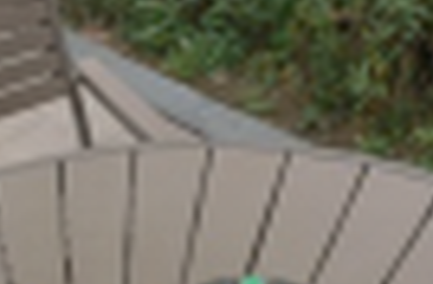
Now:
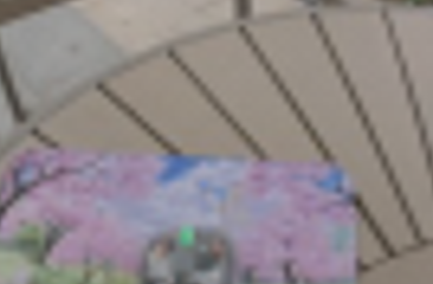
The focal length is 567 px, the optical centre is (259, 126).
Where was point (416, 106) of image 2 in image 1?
[131, 254]
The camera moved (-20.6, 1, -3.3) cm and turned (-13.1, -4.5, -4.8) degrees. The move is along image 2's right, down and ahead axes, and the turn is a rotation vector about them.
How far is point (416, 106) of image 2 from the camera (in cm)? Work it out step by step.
Match in image 1: (131, 254)
Lens distortion: too large to triangulate
Depth by eye ≈ 48.0 cm
